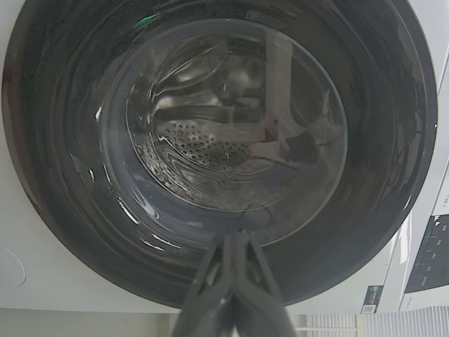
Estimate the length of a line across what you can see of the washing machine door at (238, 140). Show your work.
Actual size: about 48.3 cm
Opposite edges: (6, 140), (433, 140)
Size in pixels = 433 - 6 = 427 px
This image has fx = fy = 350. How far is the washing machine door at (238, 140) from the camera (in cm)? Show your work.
Distance = focal length * actual size / size in pixels = 350 * 48.3 / 427 = 39.6 cm
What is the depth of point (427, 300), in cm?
56.8
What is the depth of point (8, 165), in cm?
45.7
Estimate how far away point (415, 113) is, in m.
0.367
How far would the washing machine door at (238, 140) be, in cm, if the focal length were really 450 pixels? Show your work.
Distance = focal length * actual size / size in pixels = 450 * 48.3 / 427 = 50.9 cm
